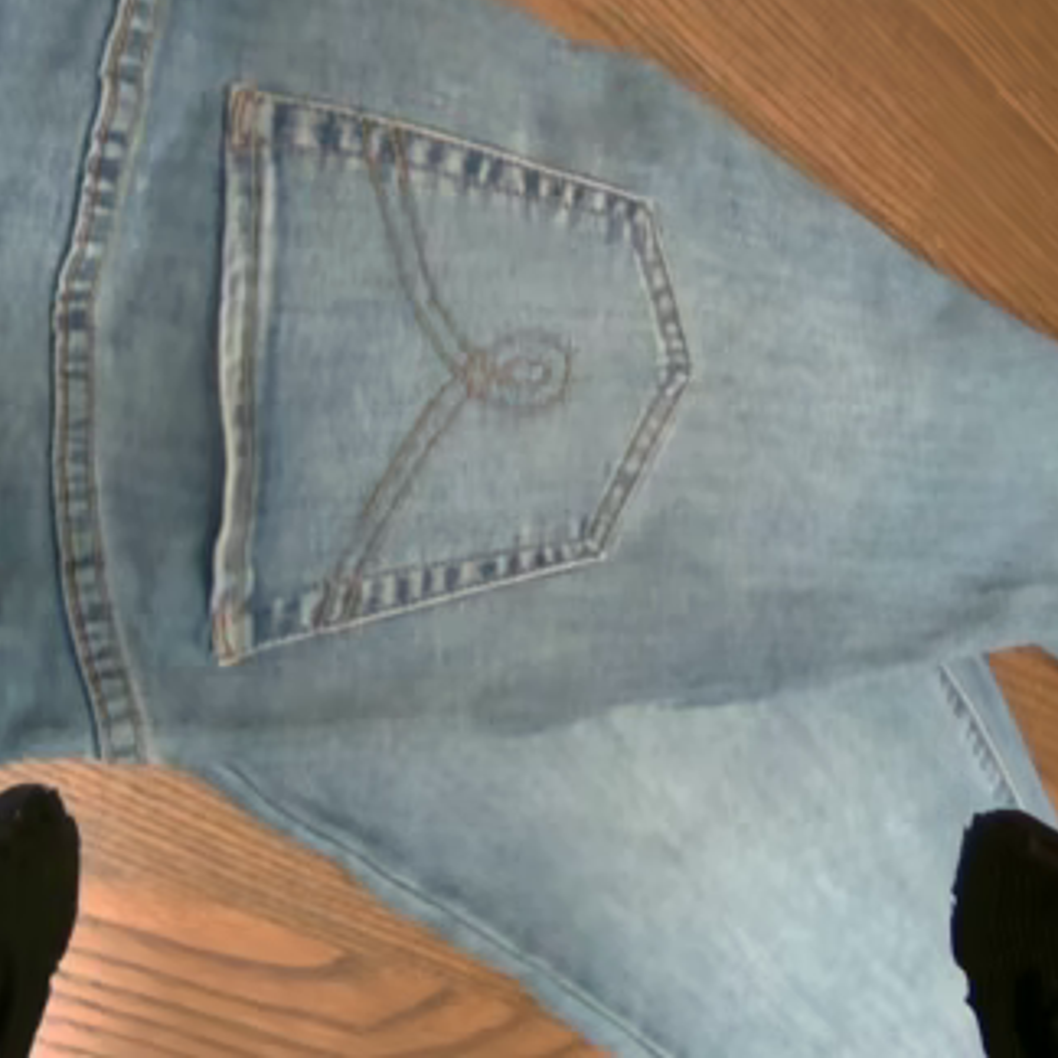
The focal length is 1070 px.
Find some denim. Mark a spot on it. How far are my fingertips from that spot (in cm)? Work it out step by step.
Where the fingertips would meet: at (512, 847), depth ≈ 9.5 cm
Denim: at (377, 448), depth ≈ 31.4 cm
Forward = object depth − fingertip depth = 31.4 − 9.5 = 21.9 cm
Right of the fingertips ≈ -4.2 cm
Down from the fingertips ≈ -4.1 cm
Distance = √(forward² + right² + down²) = √(21.9² + (-4.2)² + (-4.1)²) = 22.7 cm
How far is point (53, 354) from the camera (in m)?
0.276
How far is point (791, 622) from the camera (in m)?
0.385
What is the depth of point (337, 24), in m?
0.295
